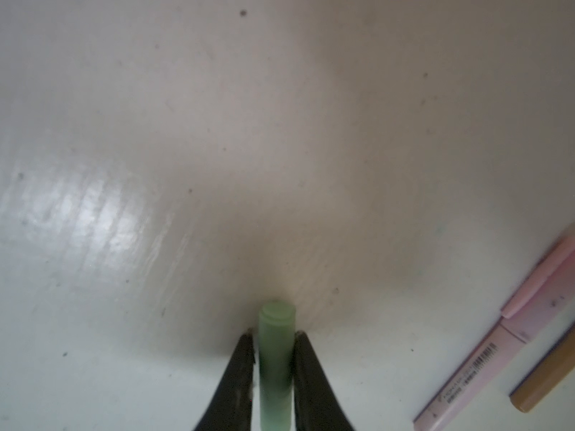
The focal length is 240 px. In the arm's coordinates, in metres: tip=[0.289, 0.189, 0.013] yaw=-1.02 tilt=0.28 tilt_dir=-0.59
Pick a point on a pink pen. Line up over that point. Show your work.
Pink pen: pixel (516, 336)
Going straight down, the gripper lands at: (270, 347)
Gap right in the image ≈ 0.130 m
Gap up in the image ≈ -0.022 m (as if seen from straight overhead; perspective puts the point's pixel above the landing spot)
Image right, in the arm's axes = (cos(yaw), sin(yaw)) = (cos(-1.02), sin(-1.02)) = (0.523, -0.852)
Image up, in the arm's axes = (-sin(yaw), cos(yaw)) = (0.852, 0.523)
Move = gap right × image right + gap up × image up = 0.130 × (0.523, -0.852) + (-0.022) × (0.852, 0.523) = (0.049, -0.122) m
Target = tip + move = (0.289, 0.189) + (0.049, -0.122) = (0.338, 0.067) m
Length of the move = √(0.049² + (-0.122)²) = 0.131 m
Lined up already (within 0.02 m)? 0.131 ≥ 0.02, so no
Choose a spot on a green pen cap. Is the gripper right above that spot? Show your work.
Green pen cap: pixel (275, 358)
Going straight down, the gripper lands at: (270, 347)
Gap right in the image ≈ 0.001 m
Gap up in the image ≈ 0.003 m
Image right, in the arm's axes = (cos(yaw), sin(yaw)) = (cos(-1.02), sin(-1.02)) = (0.523, -0.852)
Image up, in the arm's axes = (-sin(yaw), cos(yaw)) = (0.852, 0.523)
Move = gap right × image right + gap up × image up = 0.001 × (0.523, -0.852) + 0.003 × (0.852, 0.523) = (0.003, 0.001) m
Target = tip + move = (0.289, 0.189) + (0.003, 0.001) = (0.292, 0.190) m
Length of the move = √(0.003² + 0.001²) = 0.003 m
Lined up (within 0.02 m)? 0.003 < 0.02, so yes
